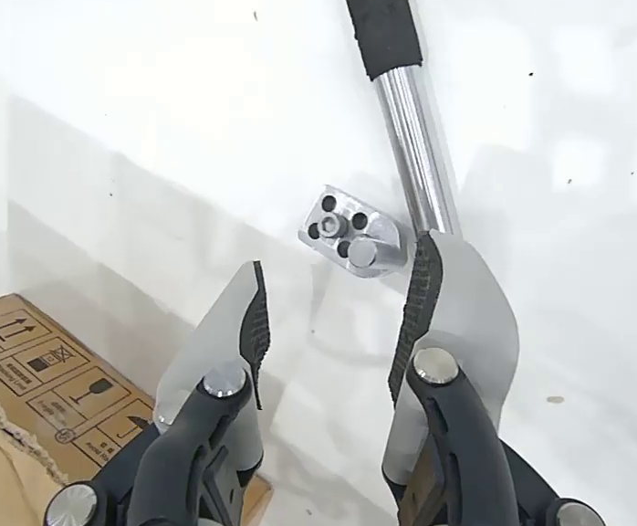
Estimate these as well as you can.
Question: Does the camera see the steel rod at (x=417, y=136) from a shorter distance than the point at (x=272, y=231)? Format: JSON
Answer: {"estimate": true}

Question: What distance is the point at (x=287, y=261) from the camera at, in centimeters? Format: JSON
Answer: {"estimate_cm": 20.0}

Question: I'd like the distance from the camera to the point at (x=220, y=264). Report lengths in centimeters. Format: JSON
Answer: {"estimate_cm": 22.0}

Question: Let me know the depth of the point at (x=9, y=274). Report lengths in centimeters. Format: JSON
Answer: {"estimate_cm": 32.0}

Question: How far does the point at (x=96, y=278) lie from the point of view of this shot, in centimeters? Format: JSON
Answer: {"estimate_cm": 27.1}

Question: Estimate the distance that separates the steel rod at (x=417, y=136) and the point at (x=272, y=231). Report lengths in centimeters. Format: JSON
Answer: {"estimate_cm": 8.1}

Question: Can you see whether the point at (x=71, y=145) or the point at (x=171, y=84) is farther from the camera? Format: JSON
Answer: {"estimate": "point at (x=71, y=145)"}

